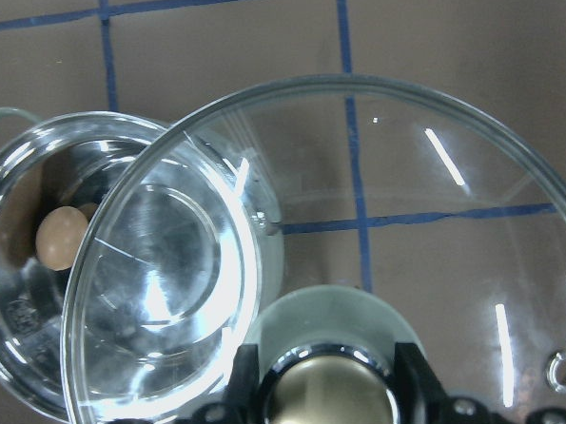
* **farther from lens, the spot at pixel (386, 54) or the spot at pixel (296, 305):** The spot at pixel (386, 54).
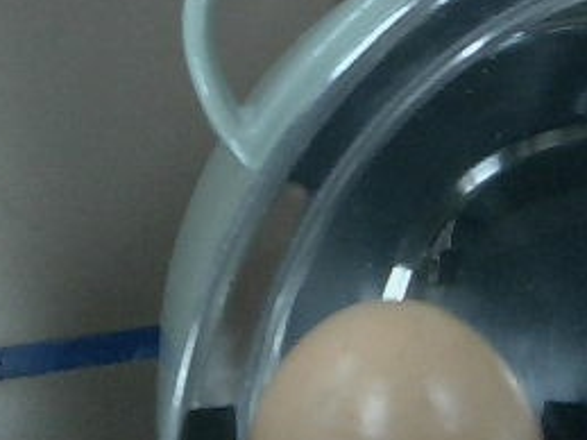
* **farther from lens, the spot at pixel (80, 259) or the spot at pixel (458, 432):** The spot at pixel (80, 259).
